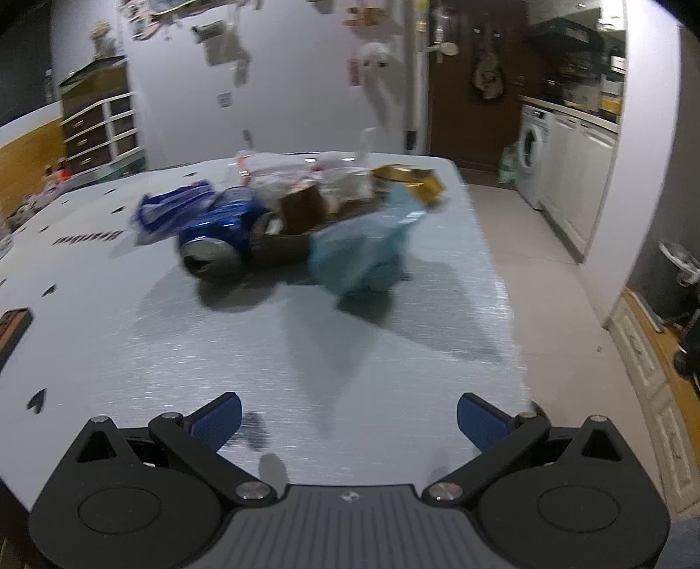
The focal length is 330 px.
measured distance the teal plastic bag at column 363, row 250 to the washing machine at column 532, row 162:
2735 mm
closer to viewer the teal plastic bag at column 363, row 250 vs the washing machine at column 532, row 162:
the teal plastic bag
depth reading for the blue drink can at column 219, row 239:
251 mm
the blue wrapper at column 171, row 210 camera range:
369 mm
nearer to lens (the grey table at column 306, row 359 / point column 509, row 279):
the grey table at column 306, row 359
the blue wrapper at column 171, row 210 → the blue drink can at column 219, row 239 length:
189 mm
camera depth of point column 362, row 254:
215 mm
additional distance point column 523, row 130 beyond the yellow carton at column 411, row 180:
1827 mm
